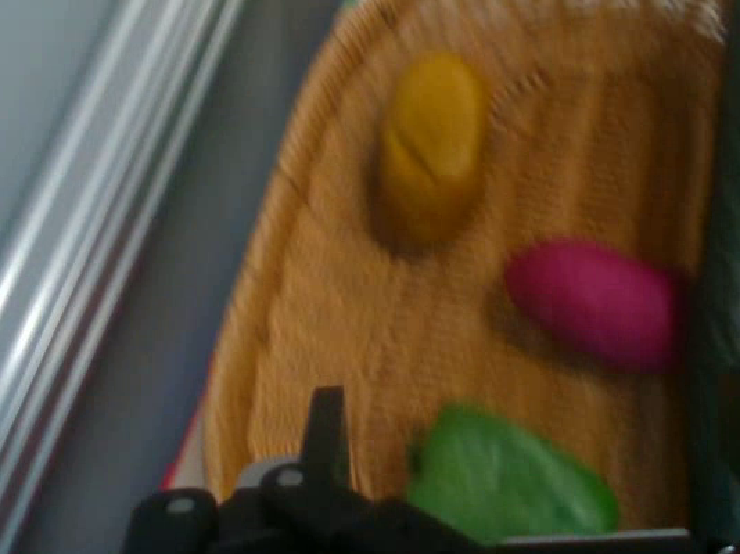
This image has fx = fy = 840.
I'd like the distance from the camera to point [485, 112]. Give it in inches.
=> 15.2 inches
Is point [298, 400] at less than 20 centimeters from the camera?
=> no
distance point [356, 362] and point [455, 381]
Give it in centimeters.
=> 4.5 centimeters
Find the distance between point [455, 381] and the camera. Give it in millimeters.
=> 372 millimeters
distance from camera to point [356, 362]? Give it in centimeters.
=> 38.1 centimeters
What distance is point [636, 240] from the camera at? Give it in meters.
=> 0.371 meters
